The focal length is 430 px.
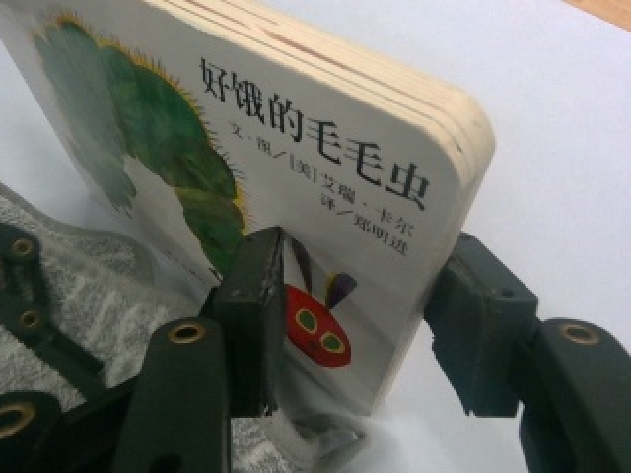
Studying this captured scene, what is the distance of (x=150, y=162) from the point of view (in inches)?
5.64

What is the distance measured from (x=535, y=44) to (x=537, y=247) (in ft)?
0.57

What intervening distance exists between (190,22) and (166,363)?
0.192ft

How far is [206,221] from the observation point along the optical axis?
14.1cm

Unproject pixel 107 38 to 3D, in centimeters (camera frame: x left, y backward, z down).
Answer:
(4.8, -9.8, -4.6)

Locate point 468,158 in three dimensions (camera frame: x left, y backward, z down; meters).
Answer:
(-0.022, -0.061, -0.011)

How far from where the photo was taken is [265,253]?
0.09m

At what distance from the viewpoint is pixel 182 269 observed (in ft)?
0.64

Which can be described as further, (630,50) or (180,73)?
(630,50)

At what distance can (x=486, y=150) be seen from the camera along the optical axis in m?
0.07

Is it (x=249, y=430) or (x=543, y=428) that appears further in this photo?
(x=249, y=430)

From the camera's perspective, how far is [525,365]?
0.233 ft

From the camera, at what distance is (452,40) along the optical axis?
0.975 ft

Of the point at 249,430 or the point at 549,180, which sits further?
the point at 549,180

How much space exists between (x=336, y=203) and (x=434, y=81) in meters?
0.03

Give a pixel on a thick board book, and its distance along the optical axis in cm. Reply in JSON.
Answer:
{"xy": [292, 148], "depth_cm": 7.9}

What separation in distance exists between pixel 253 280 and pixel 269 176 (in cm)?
2.3

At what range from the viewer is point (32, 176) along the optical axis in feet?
0.77
